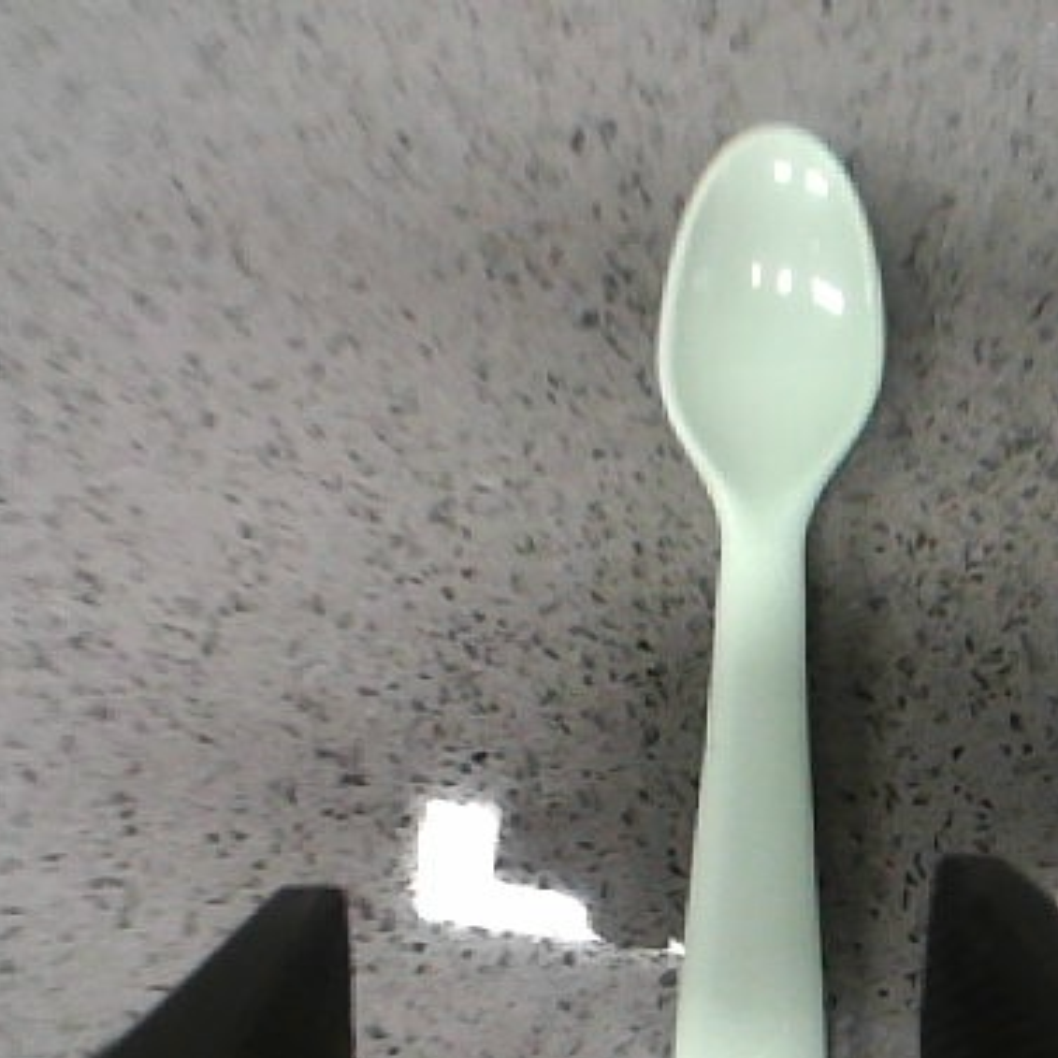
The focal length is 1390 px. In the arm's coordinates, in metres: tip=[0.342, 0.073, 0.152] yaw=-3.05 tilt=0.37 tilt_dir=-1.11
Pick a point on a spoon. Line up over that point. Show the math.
Spoon: pixel (770, 343)
Where the gripper would land: (692, 814)
Offset right in the image: about 0.010 m
Offset up in the image: about 0.066 m
Image right, in the arm's axes = (cos(yaw), sin(yaw)) = (cos(-3.05), sin(-3.05)) = (-0.996, -0.091)
Image up, in the arm's axes = (-sin(yaw), cos(yaw)) = (0.091, -0.996)
Move = offset right * image right + offset up * image up = 0.010 * (-0.996, -0.091) + 0.066 * (0.091, -0.996) = (-0.004, -0.067) m
Target = tip + move = (0.342, 0.073) + (-0.004, -0.067) = (0.338, 0.006) m
Distance to move = sqrt((-0.004)^2 + (-0.067)^2) = 0.067 m
Lined up already (within 0.02 m)? 0.067 >= 0.02, so no
